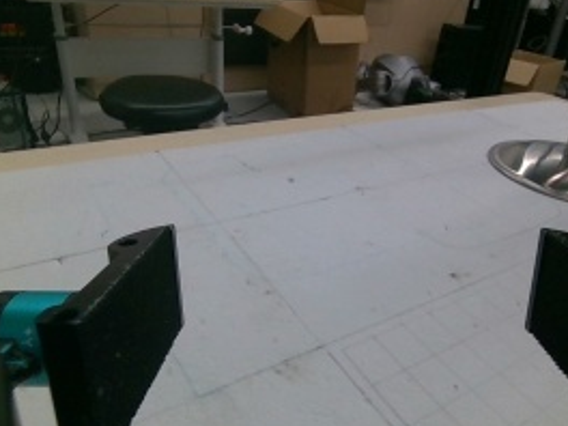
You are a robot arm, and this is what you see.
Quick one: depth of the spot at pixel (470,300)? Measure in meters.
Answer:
0.259 meters.
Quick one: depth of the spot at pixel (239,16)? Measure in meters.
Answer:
2.404 meters.
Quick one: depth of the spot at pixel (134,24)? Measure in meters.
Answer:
2.113 meters.
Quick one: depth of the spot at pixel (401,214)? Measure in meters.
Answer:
0.344 meters.
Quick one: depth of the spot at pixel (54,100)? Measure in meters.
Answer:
2.135 meters.
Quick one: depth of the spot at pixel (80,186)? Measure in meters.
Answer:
0.347 meters.
